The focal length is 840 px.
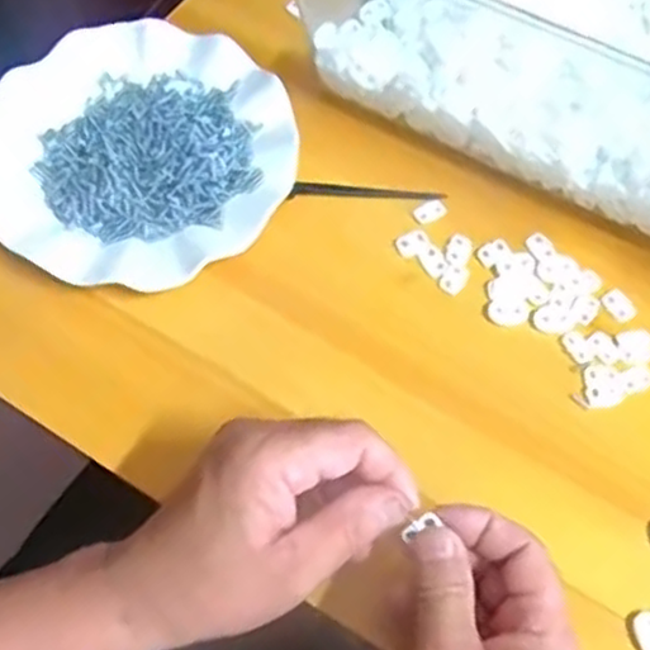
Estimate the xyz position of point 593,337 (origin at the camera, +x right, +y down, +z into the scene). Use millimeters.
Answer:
(151, 7, 464)

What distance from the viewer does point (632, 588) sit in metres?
0.406

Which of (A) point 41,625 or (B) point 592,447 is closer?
(A) point 41,625

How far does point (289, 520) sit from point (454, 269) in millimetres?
200

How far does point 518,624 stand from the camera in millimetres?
334

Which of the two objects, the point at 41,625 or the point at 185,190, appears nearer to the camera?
the point at 41,625

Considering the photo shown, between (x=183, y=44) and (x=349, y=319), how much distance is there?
0.211 meters

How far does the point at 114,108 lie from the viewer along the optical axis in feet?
1.718

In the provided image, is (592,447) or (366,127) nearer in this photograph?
(592,447)

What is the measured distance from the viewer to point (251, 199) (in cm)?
48.7

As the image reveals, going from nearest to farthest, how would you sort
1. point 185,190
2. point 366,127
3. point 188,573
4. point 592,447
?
point 188,573, point 592,447, point 185,190, point 366,127

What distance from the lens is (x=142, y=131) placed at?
50.5 cm

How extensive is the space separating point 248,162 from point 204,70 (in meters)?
0.077

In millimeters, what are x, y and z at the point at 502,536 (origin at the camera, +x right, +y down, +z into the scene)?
(76, 91, 359)

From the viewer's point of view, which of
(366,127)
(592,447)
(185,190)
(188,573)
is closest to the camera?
(188,573)

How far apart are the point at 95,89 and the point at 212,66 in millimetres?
74

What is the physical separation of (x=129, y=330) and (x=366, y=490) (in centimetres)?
17.4

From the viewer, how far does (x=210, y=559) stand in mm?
328

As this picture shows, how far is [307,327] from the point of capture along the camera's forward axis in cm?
46.9

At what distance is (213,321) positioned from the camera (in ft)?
1.509

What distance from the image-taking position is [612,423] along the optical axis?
1.454ft

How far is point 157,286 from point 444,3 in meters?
0.257

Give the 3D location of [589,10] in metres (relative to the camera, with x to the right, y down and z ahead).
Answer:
(0.174, -0.207, 0.543)
